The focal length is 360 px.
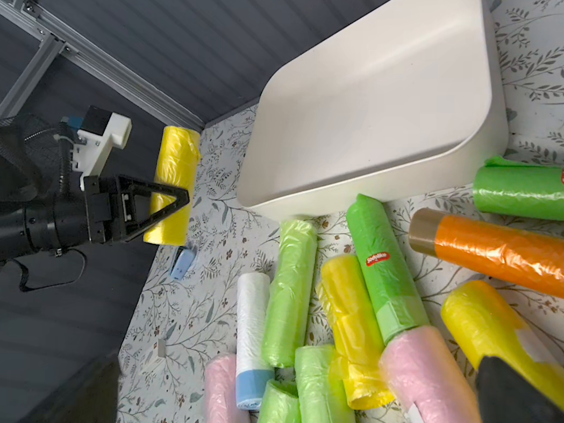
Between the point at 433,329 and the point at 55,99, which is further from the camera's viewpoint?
the point at 55,99

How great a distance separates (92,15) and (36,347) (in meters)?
0.626

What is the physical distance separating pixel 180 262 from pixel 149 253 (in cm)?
23.3

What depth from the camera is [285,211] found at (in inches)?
18.96

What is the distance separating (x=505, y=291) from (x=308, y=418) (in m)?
0.206

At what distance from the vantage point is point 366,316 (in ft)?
1.175

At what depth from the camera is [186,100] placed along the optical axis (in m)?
0.922

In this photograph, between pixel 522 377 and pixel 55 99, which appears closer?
pixel 522 377

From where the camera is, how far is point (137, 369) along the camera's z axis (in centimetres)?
69.7

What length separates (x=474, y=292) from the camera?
292 millimetres

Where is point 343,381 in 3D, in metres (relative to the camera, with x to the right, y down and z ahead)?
(0.058, 0.143, 0.346)

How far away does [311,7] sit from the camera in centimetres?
58.4

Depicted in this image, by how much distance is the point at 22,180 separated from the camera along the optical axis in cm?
36.2

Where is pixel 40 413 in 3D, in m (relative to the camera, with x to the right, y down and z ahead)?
(-0.049, 0.038, 0.081)

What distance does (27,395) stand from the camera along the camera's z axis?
73.6 centimetres

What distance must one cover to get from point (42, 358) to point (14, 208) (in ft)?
1.679

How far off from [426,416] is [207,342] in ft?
1.245

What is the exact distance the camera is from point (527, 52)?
37.3 cm

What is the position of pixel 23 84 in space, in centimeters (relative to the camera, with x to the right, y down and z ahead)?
(-52.3, -24.5, 74.2)

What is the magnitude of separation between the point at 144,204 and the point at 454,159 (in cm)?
33.5

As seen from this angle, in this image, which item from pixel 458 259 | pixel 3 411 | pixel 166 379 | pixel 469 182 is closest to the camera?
pixel 458 259

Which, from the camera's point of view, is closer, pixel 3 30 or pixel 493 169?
pixel 493 169

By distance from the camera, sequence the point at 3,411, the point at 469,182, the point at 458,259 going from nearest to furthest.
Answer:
the point at 458,259
the point at 469,182
the point at 3,411
